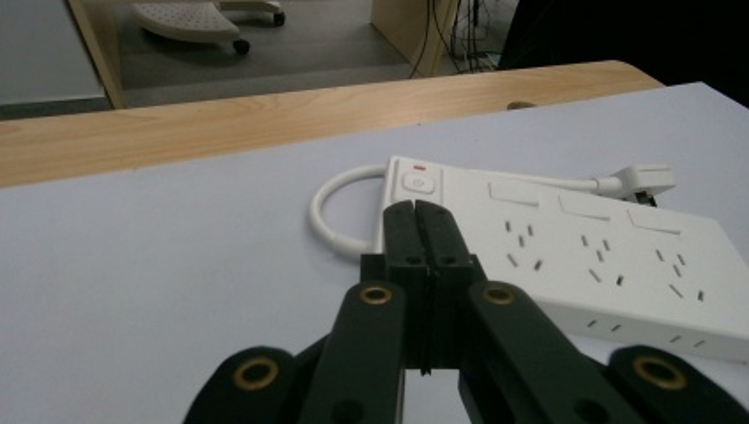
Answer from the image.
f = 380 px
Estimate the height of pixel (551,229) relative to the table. 2.6 centimeters
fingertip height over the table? 8.8 centimeters
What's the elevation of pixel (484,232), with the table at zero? 2.5 centimeters
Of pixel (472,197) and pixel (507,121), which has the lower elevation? Pixel (507,121)
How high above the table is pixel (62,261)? 0.0 centimeters
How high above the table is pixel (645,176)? 3.3 centimeters
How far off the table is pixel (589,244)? 2.5 centimeters
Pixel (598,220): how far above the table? 2.6 centimeters
